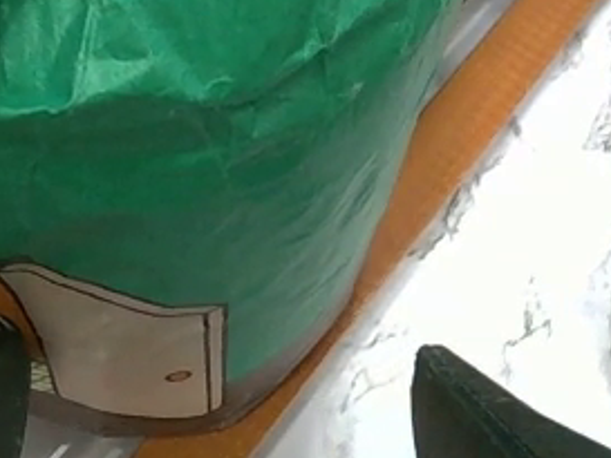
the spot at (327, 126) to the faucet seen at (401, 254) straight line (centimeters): not in frame
